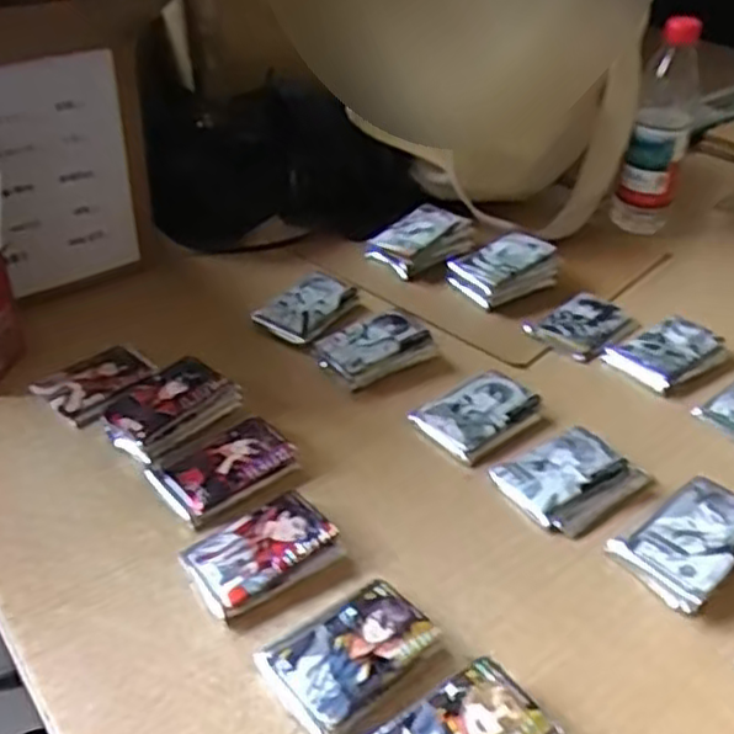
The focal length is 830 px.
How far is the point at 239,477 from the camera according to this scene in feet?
1.819

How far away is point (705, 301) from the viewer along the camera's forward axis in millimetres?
788

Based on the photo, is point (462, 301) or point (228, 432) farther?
point (462, 301)

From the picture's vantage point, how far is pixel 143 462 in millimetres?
565

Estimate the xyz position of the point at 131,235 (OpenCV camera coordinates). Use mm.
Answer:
(-193, -107, 673)

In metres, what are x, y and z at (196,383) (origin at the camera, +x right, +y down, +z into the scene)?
(-0.121, 0.012, 0.591)

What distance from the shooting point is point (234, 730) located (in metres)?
0.447

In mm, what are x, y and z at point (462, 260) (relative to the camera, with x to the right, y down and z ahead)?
(86, -97, 749)

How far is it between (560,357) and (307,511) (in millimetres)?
276

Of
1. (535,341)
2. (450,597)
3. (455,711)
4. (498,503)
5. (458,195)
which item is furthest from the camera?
(458,195)

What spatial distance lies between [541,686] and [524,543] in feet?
0.328

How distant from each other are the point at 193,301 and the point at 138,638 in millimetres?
334

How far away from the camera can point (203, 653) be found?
0.477m

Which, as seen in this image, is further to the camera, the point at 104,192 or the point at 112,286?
the point at 112,286

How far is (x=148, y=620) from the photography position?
491 mm

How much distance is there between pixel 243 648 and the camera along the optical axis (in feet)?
1.577

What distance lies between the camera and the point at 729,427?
63.1cm

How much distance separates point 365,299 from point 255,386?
148 mm

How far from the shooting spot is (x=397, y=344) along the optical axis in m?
0.655

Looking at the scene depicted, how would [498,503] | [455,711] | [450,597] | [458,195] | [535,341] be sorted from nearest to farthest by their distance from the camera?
[455,711] < [450,597] < [498,503] < [535,341] < [458,195]

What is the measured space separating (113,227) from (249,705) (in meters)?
0.382

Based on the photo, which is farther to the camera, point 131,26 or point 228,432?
point 228,432

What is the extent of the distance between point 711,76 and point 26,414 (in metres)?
0.971
